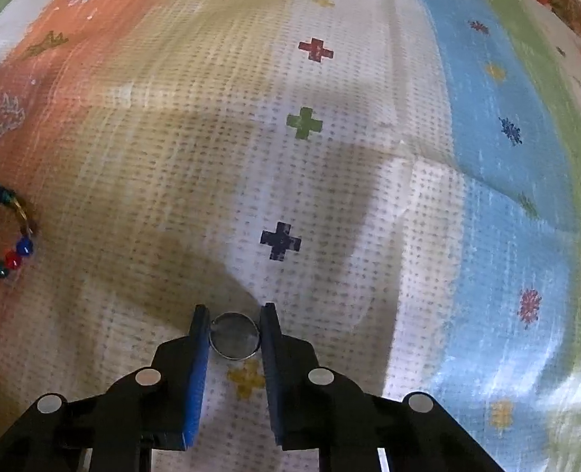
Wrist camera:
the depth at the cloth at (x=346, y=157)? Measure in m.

Around 0.145 metres

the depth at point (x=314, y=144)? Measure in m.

Around 0.146 metres

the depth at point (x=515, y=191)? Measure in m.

Around 0.160 metres

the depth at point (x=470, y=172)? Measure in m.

Around 0.156 metres

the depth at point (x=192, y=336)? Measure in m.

Around 0.097 metres

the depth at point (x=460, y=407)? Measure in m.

Around 0.120 metres

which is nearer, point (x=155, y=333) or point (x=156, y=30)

Point (x=155, y=333)

